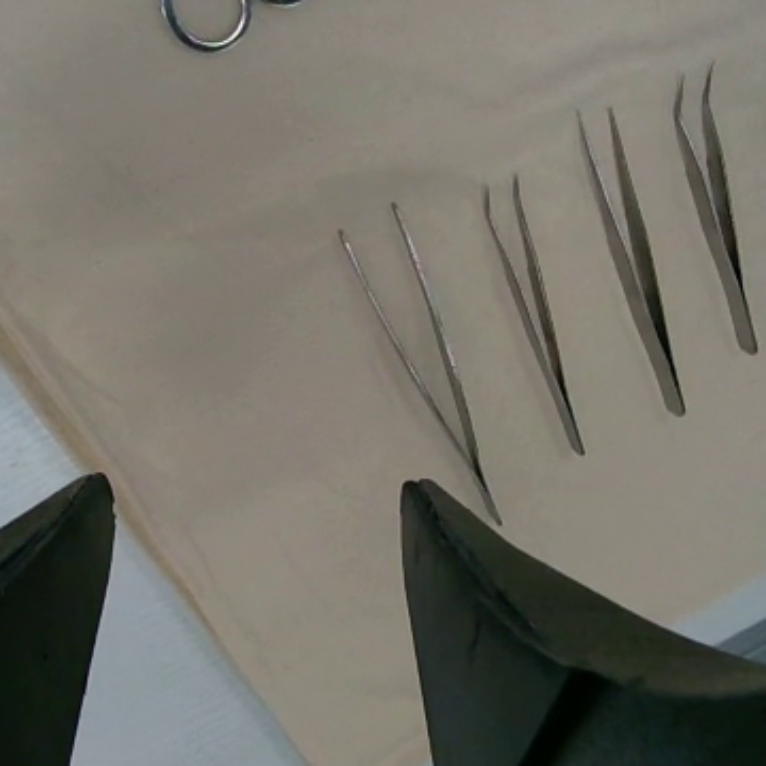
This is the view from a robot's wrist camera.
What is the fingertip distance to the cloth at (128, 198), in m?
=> 0.155 meters
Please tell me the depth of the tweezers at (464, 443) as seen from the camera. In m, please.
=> 0.332 meters
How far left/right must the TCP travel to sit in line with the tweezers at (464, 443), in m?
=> right 0.073 meters
